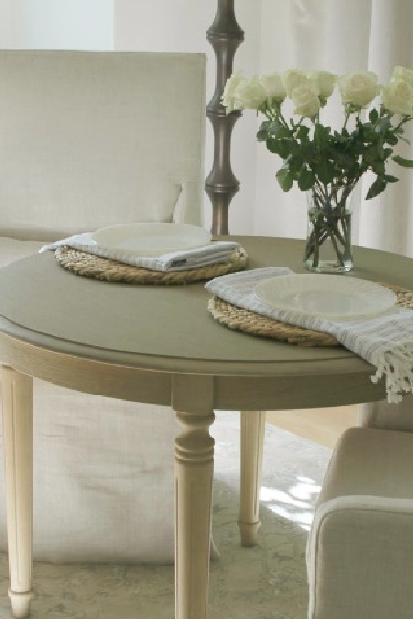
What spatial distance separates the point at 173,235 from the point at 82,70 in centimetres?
66

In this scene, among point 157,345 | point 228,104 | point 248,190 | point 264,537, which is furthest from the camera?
point 248,190

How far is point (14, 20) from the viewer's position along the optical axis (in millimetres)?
4307

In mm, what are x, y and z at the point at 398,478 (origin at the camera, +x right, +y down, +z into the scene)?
(300, 264, 1972)

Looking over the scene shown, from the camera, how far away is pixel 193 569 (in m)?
2.02

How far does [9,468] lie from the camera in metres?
2.43

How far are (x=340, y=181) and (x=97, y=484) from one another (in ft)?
2.95

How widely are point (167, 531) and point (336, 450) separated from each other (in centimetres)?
71

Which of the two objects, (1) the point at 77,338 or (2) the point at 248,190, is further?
(2) the point at 248,190

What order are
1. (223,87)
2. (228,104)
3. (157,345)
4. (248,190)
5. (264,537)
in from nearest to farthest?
(157,345)
(228,104)
(264,537)
(223,87)
(248,190)

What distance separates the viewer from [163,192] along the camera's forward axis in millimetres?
2967

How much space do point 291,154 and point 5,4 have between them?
2.40m

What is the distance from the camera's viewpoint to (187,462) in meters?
1.98

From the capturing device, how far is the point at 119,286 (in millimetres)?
2287

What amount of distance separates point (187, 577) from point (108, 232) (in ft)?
2.54

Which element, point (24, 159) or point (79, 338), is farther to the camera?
point (24, 159)

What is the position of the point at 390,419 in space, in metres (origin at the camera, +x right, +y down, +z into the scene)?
(0.32, 0.19, 2.20)

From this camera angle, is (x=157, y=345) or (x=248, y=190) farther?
(x=248, y=190)

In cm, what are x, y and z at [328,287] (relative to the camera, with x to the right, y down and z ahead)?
(21, -4, 220)

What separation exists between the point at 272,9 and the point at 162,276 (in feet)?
6.96

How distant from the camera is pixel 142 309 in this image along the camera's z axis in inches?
84.4

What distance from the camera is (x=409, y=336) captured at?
192 cm

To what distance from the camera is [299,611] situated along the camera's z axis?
258cm
